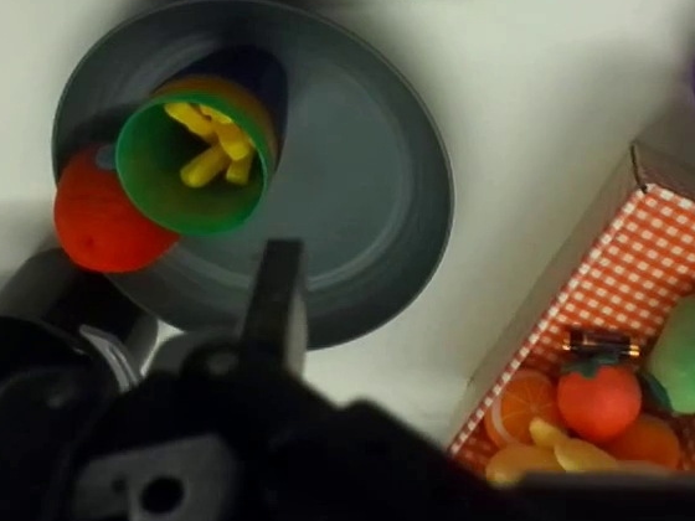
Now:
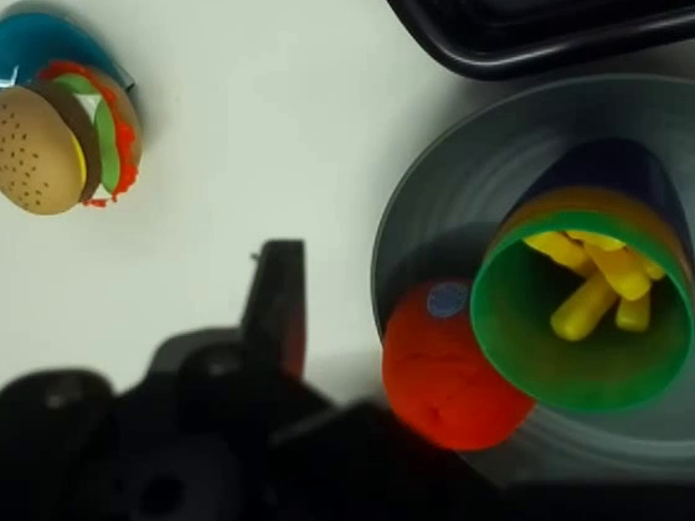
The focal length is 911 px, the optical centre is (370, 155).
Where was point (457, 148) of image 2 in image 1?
[131, 38]
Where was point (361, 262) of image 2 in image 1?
[46, 123]
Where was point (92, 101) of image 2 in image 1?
out of view
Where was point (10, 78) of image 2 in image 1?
out of view
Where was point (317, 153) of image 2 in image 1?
[18, 28]
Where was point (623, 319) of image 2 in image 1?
[231, 174]
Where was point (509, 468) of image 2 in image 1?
[153, 295]
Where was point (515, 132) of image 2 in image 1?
[178, 31]
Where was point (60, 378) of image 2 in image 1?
on the gripper
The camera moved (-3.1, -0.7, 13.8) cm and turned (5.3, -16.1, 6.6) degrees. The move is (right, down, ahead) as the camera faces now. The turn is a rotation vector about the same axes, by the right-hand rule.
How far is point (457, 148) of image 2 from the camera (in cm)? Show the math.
In image 1: (131, 38)
Lens distortion: small
With the camera's turn undone = (131, 38) rotated by (-5.3, 16.1, -6.6) degrees = (386, 138)
Disparity in x = 386 - 457 = -71 px
Pixels from centre = 386 - 370 = 16 px
Depth = (focal length * move right - pixels from centre * move ahead) / disparity = (911 * (-3.1) - 16 * 13.8) / (-71) = (-2824.1 - 220.8) / (-71) = -3044.9 / (-71) = 42.9 cm
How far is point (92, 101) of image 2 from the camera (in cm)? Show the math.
In image 1: out of view, so can't triangulate
Estimated depth ≈ 46.9 cm
